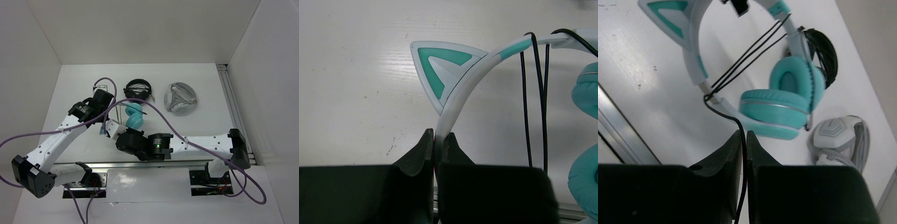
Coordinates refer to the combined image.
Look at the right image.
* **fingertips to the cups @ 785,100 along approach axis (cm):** 6.3
